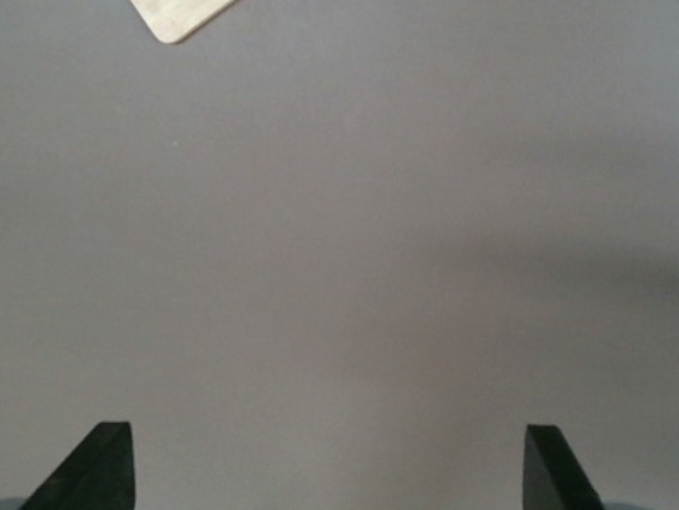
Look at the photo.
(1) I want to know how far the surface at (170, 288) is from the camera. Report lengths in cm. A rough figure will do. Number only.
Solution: 67
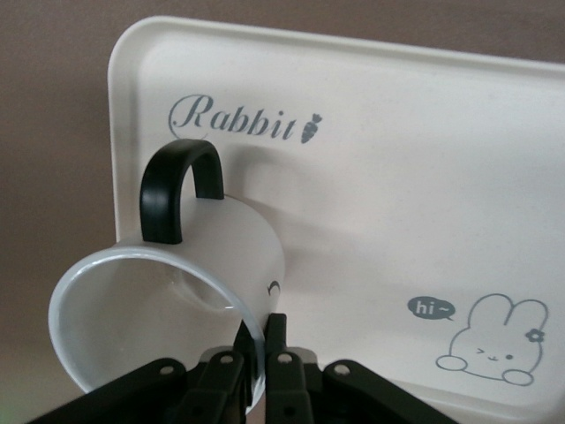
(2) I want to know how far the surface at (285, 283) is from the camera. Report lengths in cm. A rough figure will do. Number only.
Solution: 22
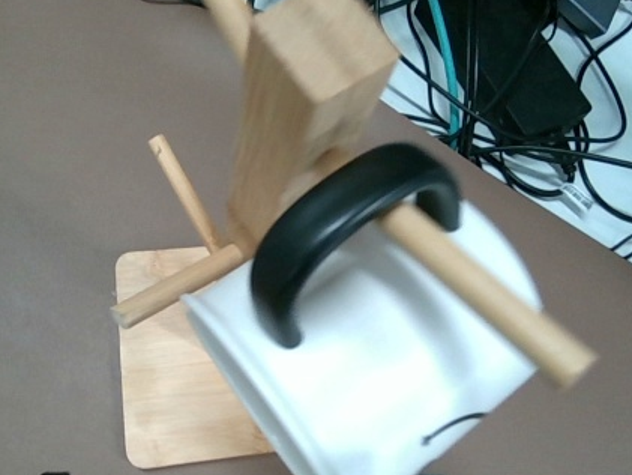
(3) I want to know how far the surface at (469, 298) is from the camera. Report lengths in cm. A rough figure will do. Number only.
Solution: 13
